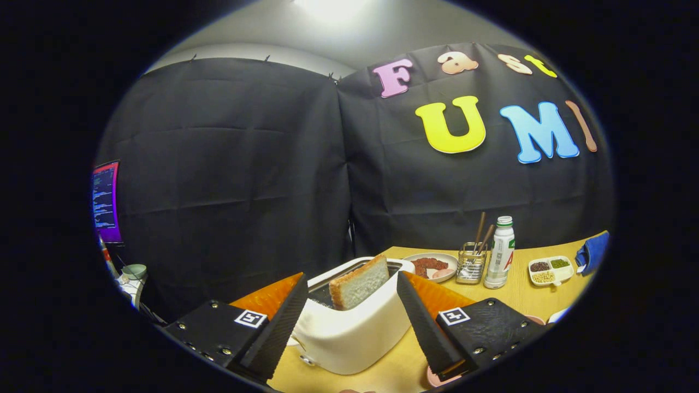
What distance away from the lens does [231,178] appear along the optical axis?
21.66 inches

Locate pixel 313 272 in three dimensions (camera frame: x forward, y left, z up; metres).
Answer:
(0.766, 0.192, -0.370)

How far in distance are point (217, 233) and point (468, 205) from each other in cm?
94.5

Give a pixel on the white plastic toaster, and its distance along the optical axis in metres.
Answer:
(349, 330), 0.124 metres

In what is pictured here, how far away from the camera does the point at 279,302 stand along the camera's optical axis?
0.088m

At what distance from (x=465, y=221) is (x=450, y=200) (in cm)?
11.4

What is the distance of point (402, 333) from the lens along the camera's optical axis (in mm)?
215

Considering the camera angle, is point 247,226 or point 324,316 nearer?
point 324,316

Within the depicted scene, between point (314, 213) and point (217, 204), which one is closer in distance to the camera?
point (217, 204)

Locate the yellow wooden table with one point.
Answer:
(519,297)

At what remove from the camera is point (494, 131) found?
48.3cm

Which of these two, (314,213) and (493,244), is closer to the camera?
(493,244)

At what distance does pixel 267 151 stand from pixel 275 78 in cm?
52.3

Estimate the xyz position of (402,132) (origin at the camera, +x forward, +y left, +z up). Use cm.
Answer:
(75.8, -22.8, 38.2)

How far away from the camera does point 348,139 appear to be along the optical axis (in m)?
0.969

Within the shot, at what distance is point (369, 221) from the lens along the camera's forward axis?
91.2 centimetres

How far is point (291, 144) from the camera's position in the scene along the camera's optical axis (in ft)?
2.420

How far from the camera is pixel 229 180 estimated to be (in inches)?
21.39

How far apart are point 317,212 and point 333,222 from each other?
0.109 metres
